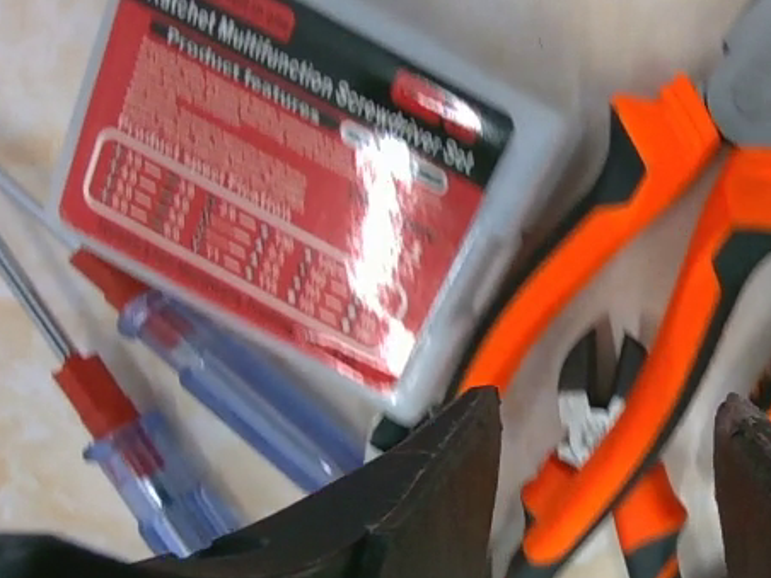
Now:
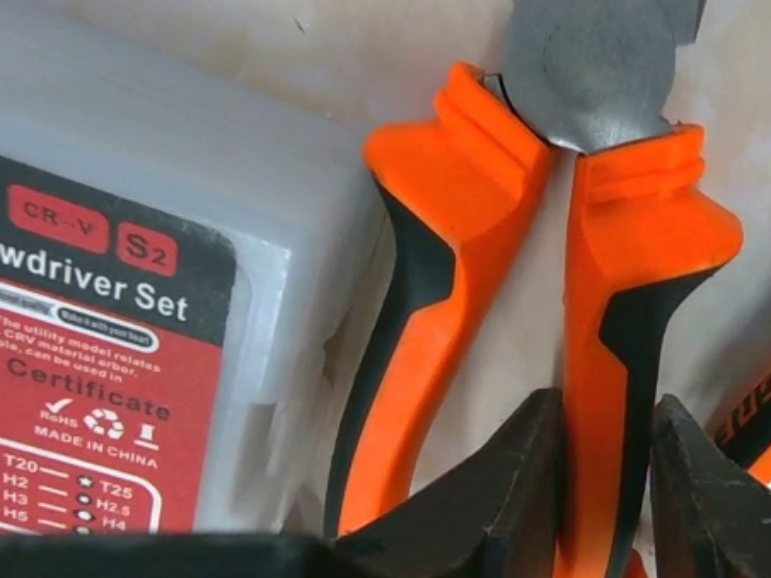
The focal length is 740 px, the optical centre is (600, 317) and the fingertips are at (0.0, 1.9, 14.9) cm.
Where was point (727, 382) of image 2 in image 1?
out of view
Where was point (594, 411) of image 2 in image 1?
[689, 314]
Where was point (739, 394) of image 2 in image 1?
out of view
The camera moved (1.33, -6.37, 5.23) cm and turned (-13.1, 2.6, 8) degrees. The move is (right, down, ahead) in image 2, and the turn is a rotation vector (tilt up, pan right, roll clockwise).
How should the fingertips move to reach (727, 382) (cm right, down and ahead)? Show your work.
Same point in image 1: out of view, so can't triangulate
Depth ≈ 15.6 cm
Right of the camera = (x - centre x) · depth / focal length = (727 - 600) · 15.6 / 740 = 2.7 cm
Down from the camera = (y - centre y) · depth / focal length = (382 - 317) · 15.6 / 740 = 1.4 cm
Offset = (right, down, depth) - fingertips = (2.7, 1.4, 15.6) - (0.0, 1.9, 14.9) = (2.7, -0.5, 0.7) cm
Between the fingers? maybe
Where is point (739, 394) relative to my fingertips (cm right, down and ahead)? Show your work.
Same point in image 1: out of view, so can't triangulate
Depth ≈ 15.7 cm
Right of the camera = (x - centre x) · depth / focal length = (739 - 600) · 15.7 / 740 = 2.9 cm
Down from the camera = (y - centre y) · depth / focal length = (394 - 317) · 15.7 / 740 = 1.6 cm
Offset = (right, down, depth) - fingertips = (2.9, 1.6, 15.7) - (0.0, 1.9, 14.9) = (2.9, -0.3, 0.8) cm
Between the fingers? maybe
